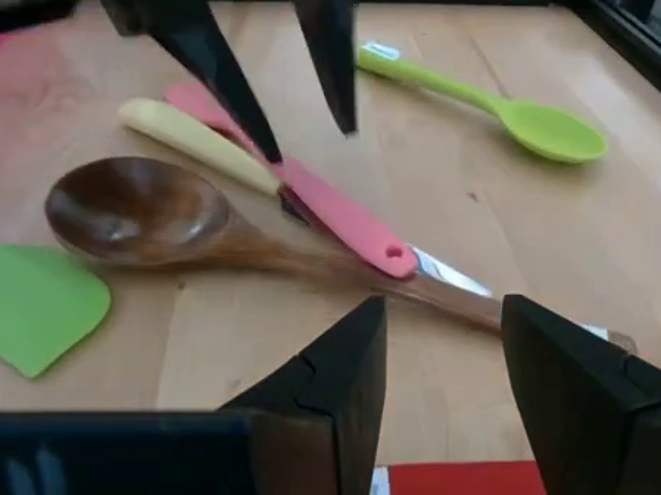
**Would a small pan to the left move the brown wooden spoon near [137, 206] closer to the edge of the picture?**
no

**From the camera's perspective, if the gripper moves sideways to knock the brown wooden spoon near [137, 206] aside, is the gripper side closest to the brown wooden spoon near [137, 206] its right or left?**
left

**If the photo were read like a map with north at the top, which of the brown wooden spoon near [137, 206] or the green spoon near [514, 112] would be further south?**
the brown wooden spoon

